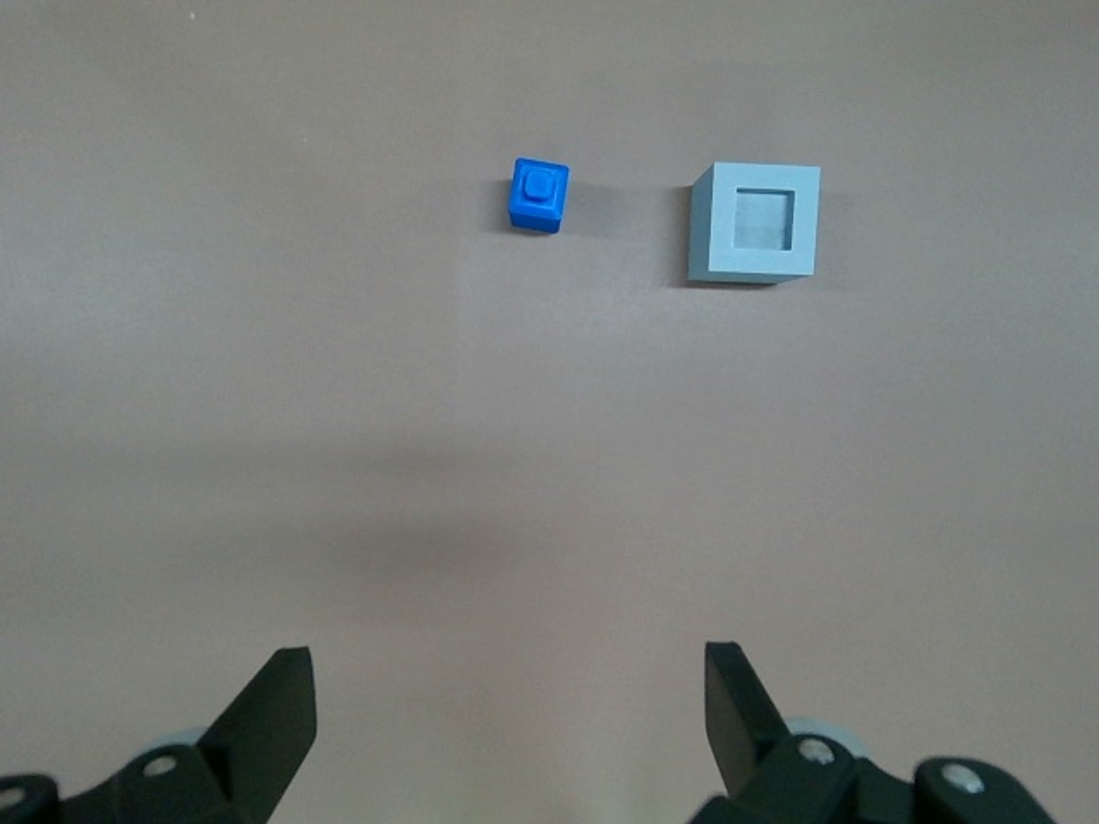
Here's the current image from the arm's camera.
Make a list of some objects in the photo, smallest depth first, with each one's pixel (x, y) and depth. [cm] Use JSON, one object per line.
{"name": "small blue block", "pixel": [538, 191], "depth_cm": 55.6}
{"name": "light blue square block", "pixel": [751, 224], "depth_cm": 56.6}

